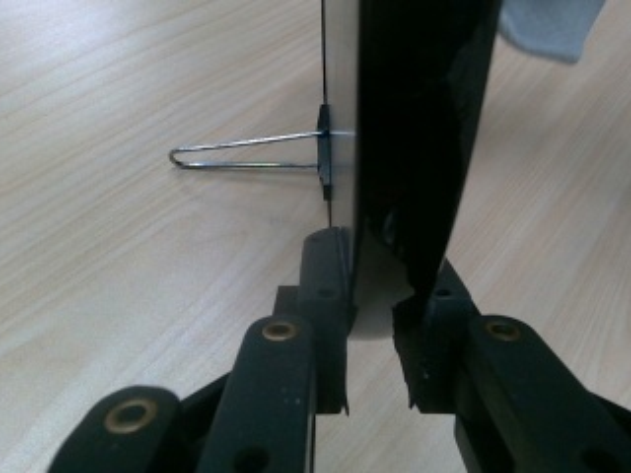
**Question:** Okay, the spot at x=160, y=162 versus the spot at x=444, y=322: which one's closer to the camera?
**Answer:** Between the spot at x=160, y=162 and the spot at x=444, y=322, the lens is nearest to the spot at x=444, y=322.

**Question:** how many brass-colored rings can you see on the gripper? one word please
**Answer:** three

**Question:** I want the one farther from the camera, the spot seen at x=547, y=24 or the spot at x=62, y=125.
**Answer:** Between the spot seen at x=547, y=24 and the spot at x=62, y=125, the greater distance from the camera belongs to the spot at x=62, y=125.

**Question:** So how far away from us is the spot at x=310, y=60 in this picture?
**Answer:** The spot at x=310, y=60 appears at a camera distance of 25.3 centimeters.

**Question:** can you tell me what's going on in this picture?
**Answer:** a black gripper is closed around a dark, flat-sided object with a bent silver wire loop sticking out to the left, above a light wood-grain surface.

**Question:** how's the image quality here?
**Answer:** a bit soft and grainy

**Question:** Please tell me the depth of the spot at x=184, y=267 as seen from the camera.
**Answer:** Looking through the camera, the spot at x=184, y=267 is about 18.4 centimeters away.

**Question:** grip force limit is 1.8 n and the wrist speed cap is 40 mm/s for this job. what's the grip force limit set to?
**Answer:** the grip force limit is 1.8 n.

